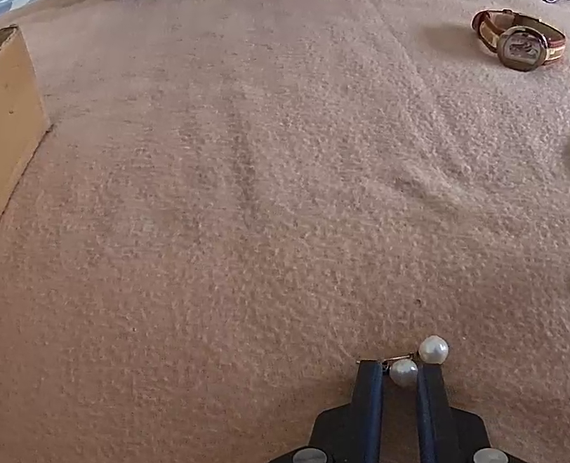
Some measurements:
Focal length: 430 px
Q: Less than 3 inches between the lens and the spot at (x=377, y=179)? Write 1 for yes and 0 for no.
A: 0
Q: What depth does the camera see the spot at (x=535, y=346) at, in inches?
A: 4.7 inches
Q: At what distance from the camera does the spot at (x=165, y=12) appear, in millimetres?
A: 299 millimetres
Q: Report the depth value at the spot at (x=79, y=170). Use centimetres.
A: 18.9 centimetres
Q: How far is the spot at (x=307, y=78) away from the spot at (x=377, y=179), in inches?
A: 3.2 inches
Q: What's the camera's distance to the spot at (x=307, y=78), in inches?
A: 8.6 inches
